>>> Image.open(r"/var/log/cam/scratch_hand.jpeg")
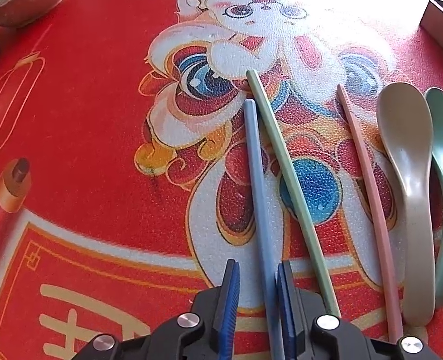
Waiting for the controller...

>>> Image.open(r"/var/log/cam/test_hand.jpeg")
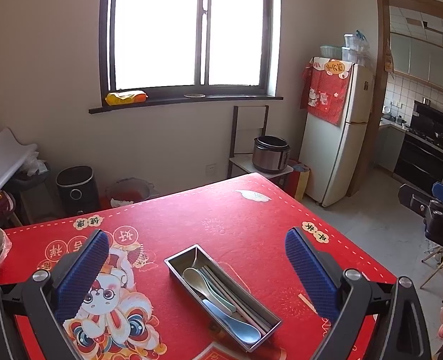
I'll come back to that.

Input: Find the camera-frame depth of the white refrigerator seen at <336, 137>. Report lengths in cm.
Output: 170.0 cm
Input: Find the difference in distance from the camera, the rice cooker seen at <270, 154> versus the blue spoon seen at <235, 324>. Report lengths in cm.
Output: 114.5 cm
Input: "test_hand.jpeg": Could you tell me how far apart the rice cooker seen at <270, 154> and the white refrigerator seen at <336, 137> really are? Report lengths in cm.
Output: 71.0 cm
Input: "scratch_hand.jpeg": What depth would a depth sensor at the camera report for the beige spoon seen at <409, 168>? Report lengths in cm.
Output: 13.1 cm
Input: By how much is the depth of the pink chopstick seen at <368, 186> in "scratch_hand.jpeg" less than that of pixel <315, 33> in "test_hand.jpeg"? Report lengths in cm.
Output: 152.8 cm
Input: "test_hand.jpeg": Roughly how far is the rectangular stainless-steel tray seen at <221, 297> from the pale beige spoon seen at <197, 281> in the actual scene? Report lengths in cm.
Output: 6.5 cm
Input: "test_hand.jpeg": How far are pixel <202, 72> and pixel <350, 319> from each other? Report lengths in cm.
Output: 164.2 cm
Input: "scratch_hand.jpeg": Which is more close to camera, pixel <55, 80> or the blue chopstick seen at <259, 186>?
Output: The blue chopstick seen at <259, 186>
